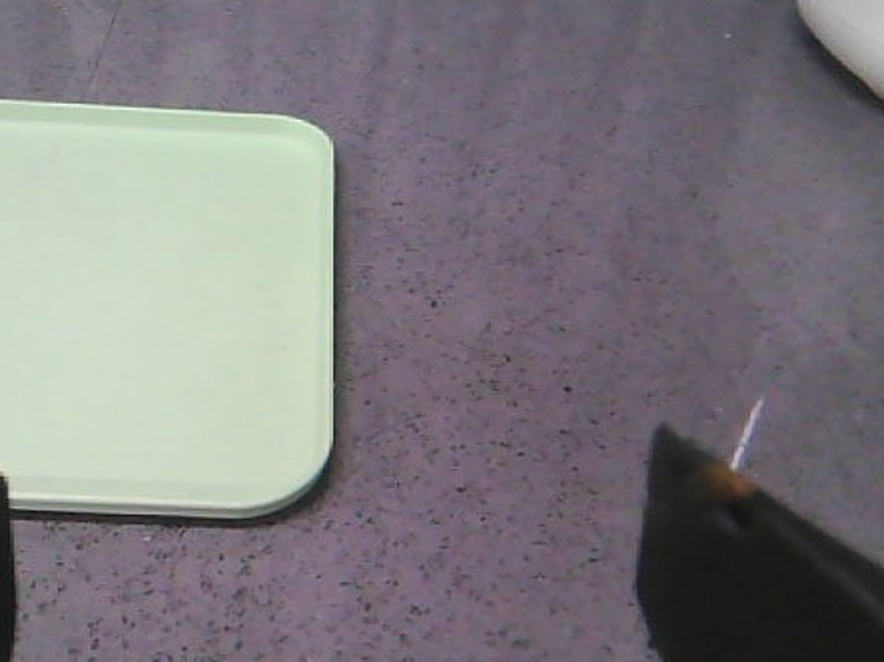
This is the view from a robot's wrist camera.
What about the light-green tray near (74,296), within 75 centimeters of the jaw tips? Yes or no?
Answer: yes
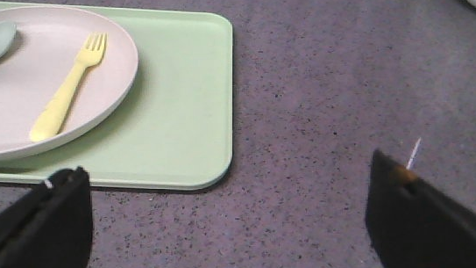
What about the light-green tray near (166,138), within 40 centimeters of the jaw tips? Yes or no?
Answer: yes
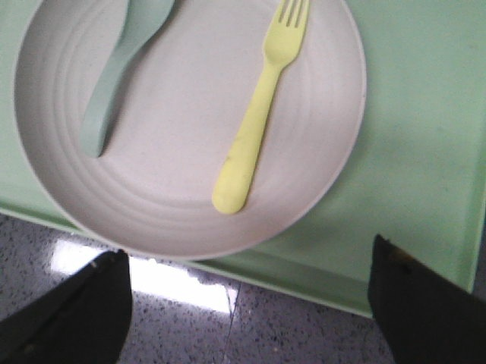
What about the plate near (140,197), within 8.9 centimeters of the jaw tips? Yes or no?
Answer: no
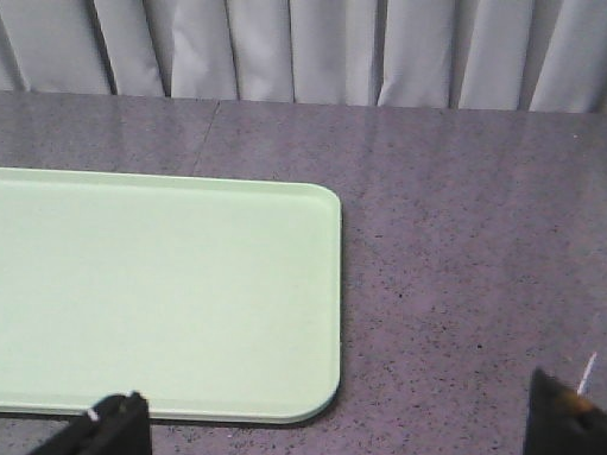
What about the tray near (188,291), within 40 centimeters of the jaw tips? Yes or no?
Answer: yes
